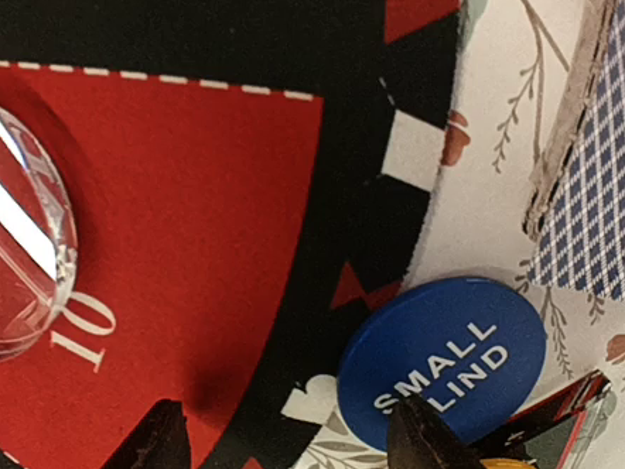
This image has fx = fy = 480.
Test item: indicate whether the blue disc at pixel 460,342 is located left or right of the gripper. Right.
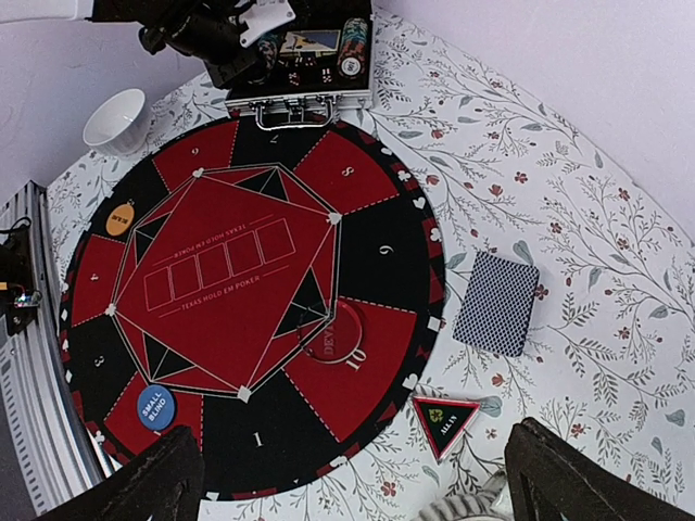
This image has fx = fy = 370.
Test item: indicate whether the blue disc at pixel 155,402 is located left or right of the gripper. Left.
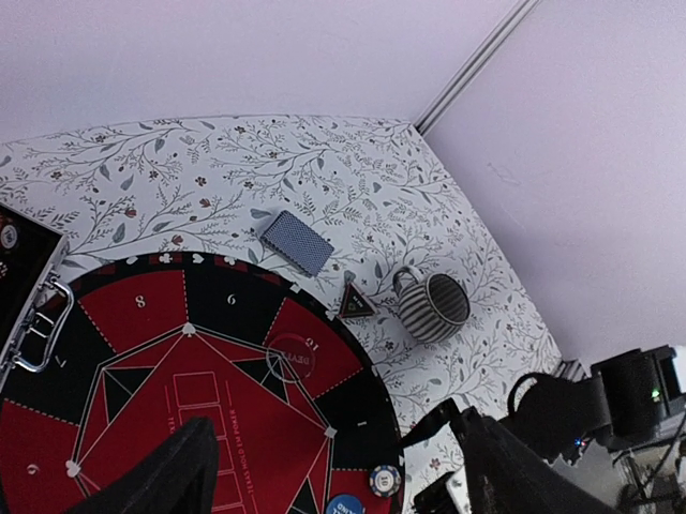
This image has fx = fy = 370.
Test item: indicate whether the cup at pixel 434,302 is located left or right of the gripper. Right.
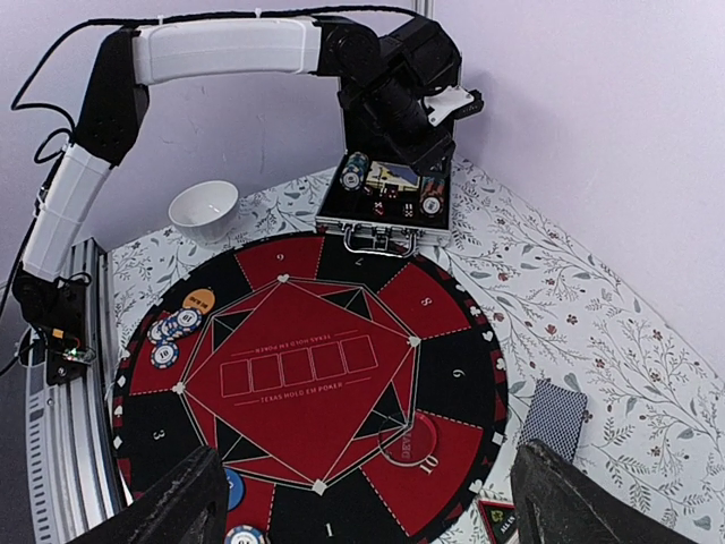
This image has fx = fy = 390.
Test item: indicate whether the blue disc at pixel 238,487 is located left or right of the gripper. Left.
